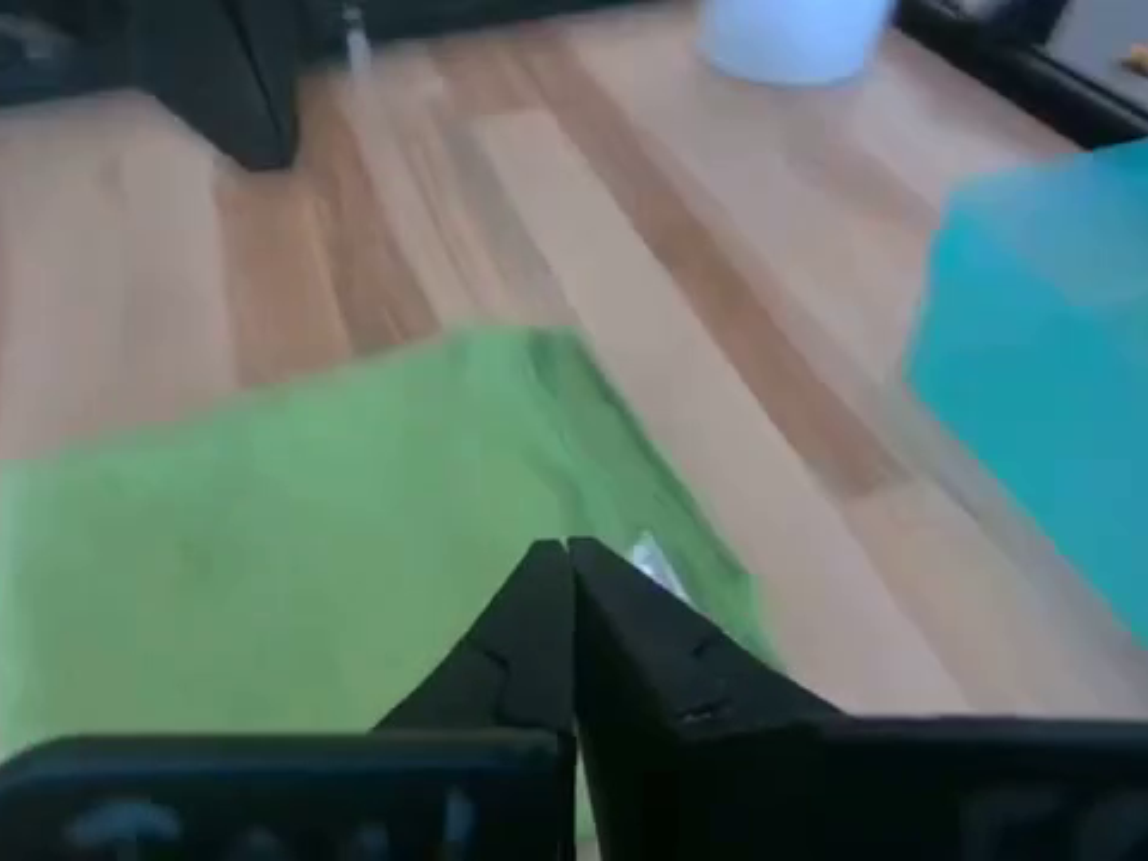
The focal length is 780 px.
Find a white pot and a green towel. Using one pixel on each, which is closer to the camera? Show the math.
White pot: at (771, 39), depth ≈ 40.2 cm
Green towel: at (254, 558), depth ≈ 23.8 cm
Compare the depths: 23.8 < 40.2
Closer: green towel
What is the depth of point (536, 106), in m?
0.42
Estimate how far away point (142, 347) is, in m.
0.30
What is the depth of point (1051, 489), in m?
0.23
